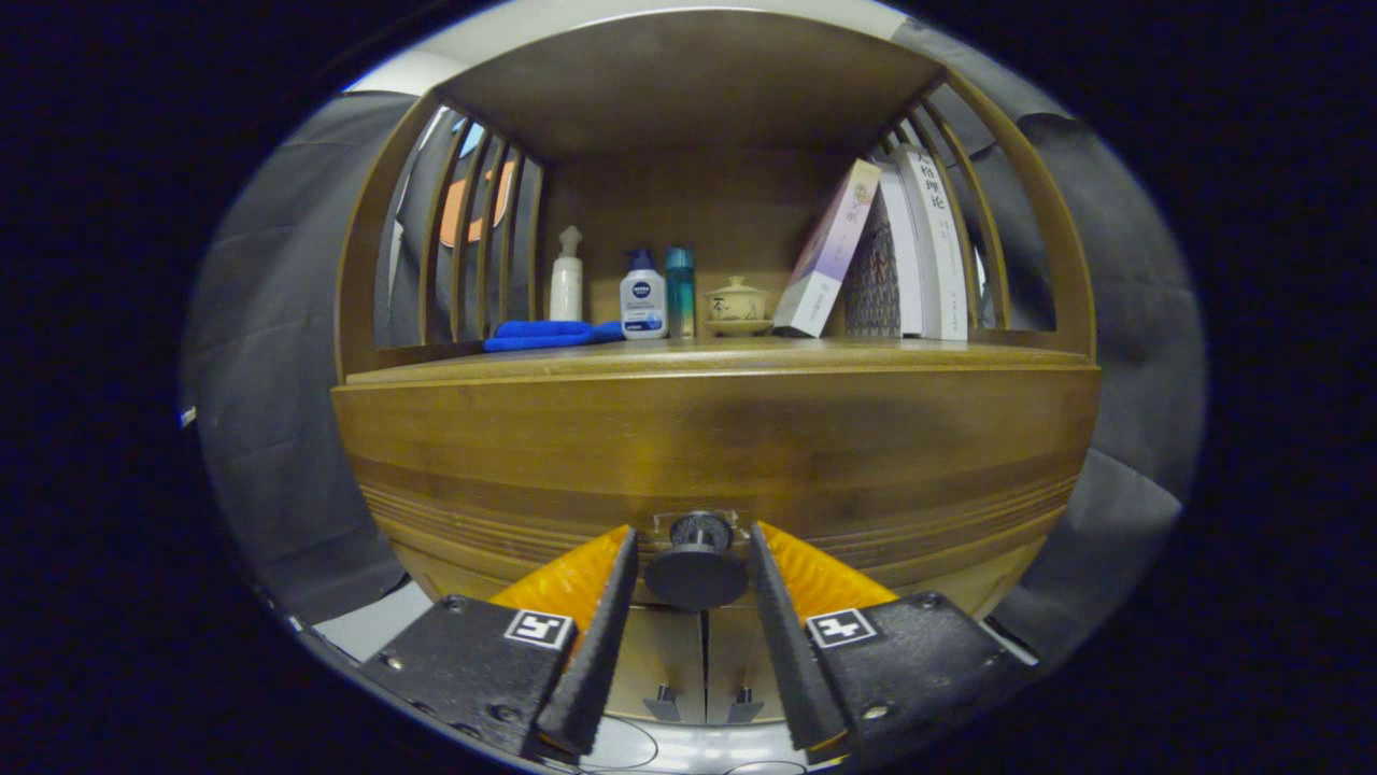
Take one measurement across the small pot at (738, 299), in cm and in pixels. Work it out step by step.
True size ≈ 6.6 cm
Edges: (707, 300), (763, 296)
Size in the image = √((763 − 707)² + (300 − 296)²) = 56 px
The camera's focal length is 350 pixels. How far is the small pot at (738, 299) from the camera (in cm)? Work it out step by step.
Distance from the camera = focal length × true size / size in the image = 350 × 6.6 / 56 = 41.2 cm
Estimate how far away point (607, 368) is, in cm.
13.5
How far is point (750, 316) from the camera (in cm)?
39.3
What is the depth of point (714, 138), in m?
0.39
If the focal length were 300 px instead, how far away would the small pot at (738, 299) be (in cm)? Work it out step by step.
Distance from the camera = focal length × true size / size in the image = 300 × 6.6 / 56 = 35.4 cm
